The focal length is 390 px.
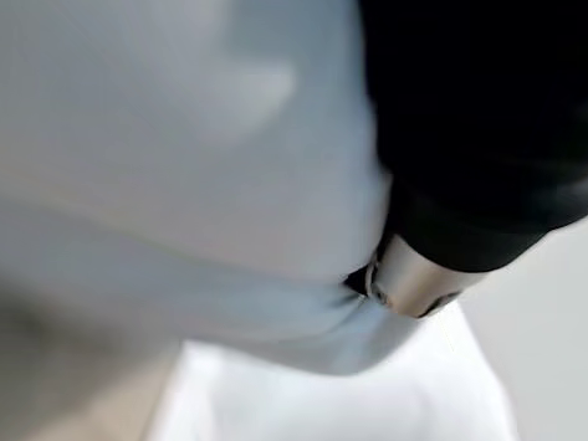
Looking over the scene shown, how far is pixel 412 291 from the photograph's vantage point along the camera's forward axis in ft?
0.286

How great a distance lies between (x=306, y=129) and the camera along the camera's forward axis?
0.071 meters

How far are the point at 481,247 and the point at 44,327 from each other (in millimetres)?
185

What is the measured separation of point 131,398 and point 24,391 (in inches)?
1.66

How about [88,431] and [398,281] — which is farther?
[88,431]

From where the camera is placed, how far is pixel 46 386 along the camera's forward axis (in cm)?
16.1

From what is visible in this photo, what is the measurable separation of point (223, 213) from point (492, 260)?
5.4cm

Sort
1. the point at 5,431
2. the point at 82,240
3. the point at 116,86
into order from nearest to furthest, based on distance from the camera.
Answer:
the point at 116,86 < the point at 82,240 < the point at 5,431

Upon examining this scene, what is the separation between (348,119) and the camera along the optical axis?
70 mm

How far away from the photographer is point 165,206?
0.075 meters

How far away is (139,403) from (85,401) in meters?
0.022

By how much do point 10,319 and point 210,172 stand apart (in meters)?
0.158

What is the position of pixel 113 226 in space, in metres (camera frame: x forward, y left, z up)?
(0.081, 0.038, -0.001)

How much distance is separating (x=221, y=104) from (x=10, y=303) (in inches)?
6.51

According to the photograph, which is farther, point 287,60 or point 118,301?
point 118,301

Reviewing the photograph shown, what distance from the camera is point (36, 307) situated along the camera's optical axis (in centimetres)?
17.4

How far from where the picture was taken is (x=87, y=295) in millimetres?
94

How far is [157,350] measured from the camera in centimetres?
18.7

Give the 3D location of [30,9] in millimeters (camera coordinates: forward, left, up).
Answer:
(55, 37, 30)

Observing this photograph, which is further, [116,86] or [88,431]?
[88,431]

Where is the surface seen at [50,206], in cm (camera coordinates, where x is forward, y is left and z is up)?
(7.7, 4.9, 0.3)

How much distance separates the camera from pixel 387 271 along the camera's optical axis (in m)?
0.087

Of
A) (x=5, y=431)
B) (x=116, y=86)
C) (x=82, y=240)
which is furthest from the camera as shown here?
(x=5, y=431)
